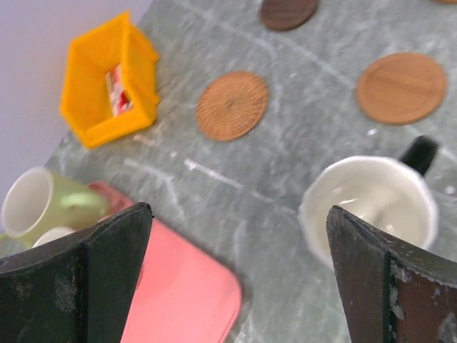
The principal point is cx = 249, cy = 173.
The camera defines the axes x right, y up, z forward. What's the position of the green cup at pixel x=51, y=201 relative to it in centimeters? -22.0, -3.2, 34.0
